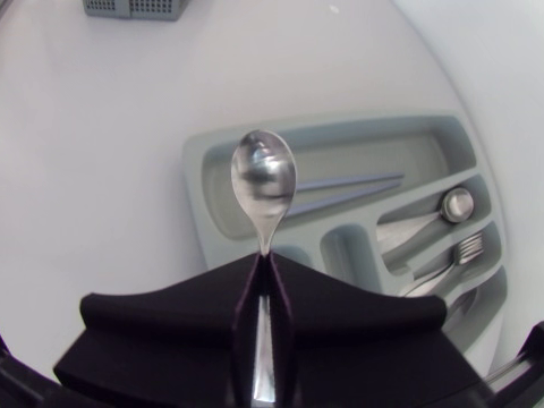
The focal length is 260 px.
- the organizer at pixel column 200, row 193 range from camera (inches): 7
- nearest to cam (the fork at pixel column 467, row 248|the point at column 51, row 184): point at column 51, row 184
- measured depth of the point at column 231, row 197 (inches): 8
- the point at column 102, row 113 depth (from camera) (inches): 7
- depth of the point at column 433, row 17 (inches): 15
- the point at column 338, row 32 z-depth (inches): 13
